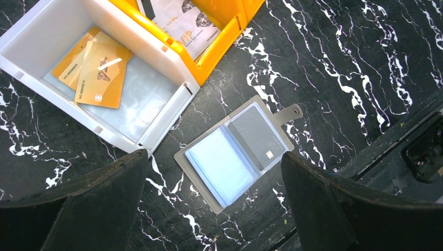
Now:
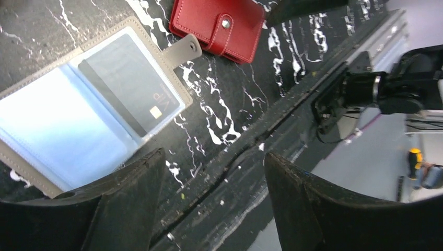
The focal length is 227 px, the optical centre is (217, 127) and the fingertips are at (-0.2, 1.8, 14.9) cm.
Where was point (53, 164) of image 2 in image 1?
[215, 184]
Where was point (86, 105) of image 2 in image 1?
[231, 149]
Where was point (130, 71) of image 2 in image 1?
[255, 128]
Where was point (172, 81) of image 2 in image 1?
[280, 134]
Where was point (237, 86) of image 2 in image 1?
[327, 136]
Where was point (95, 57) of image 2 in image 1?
[236, 120]
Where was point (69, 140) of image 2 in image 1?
[222, 170]
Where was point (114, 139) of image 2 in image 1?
[245, 171]
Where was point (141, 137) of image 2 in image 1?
[260, 171]
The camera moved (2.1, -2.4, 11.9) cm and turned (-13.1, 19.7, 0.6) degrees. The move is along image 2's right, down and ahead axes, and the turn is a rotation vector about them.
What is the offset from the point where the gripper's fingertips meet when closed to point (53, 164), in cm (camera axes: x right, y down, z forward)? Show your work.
Same point in image 1: (215, 184)
Lens distortion: small
Corrected for the turn = (215, 184) rotated by (13.1, -19.7, -0.6) degrees = (135, 133)
Parallax in x = 135 − 53 = 82 px
Pixels from centre = 135 − 217 = -82 px
Depth = (focal length × move right − pixels from centre × move ahead) ÷ parallax = (227 × 2.1 − (-82) × 11.9) ÷ 82 = (476.7 − (-975.8)) ÷ 82 = 1452.5 ÷ 82 = 17.7 cm
Right of the camera ≈ -13.0 cm
Down from the camera ≈ 2.9 cm
Offset = (right, down, depth) − fingertips = (-13.0, 2.9, 17.7) − (-0.2, 1.8, 14.9) = (-12.8, 1.1, 2.8) cm
Between the fingers? no
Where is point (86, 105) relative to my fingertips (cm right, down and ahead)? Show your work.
Same point in image 1: (231, 149)
Lens distortion: small
Corrected for the turn = (231, 149) rotated by (13.1, -19.7, -0.6) degrees = (151, 96)
Parallax in x = 151 − 86 = 65 px
Pixels from centre = 151 − 217 = -66 px
Depth = (focal length × move right − pixels from centre × move ahead) ÷ parallax = (227 × 2.1 − (-66) × 11.9) ÷ 65 = (476.7 − (-785.4)) ÷ 65 = 1262.1 ÷ 65 = 19.4 cm
Right of the camera = (x − centre x) × depth ÷ focal length = (86 − 217) × 19.4 ÷ 227 = -11.2 cm
Down from the camera = (y − centre y) × depth ÷ focal length = (105 − 127) × 19.4 ÷ 227 = -1.9 cm
Offset = (right, down, depth) − fingertips = (-11.2, -1.9, 19.4) − (-0.2, 1.8, 14.9) = (-11.0, -3.7, 4.5) cm
Between the fingers? no
